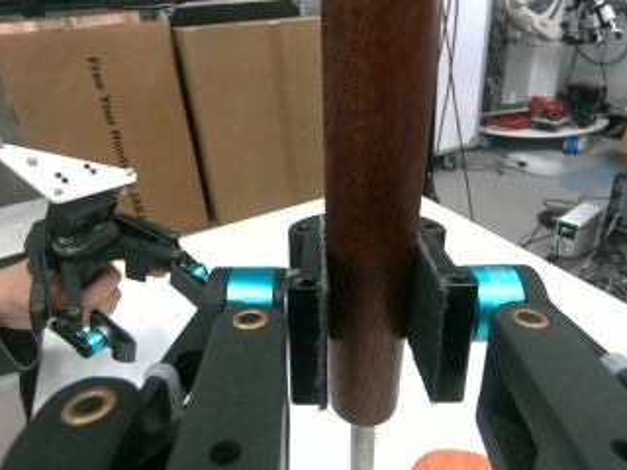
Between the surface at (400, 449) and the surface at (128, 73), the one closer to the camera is the surface at (400, 449).
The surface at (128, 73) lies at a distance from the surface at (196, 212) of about 67.9 centimetres.
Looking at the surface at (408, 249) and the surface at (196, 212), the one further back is the surface at (196, 212).
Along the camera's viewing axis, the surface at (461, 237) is 61.6 centimetres out.
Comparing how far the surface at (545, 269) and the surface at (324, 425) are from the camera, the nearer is the surface at (324, 425).
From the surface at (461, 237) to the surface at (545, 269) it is 12.1 centimetres.
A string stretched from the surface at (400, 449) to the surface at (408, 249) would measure 29.1 centimetres.
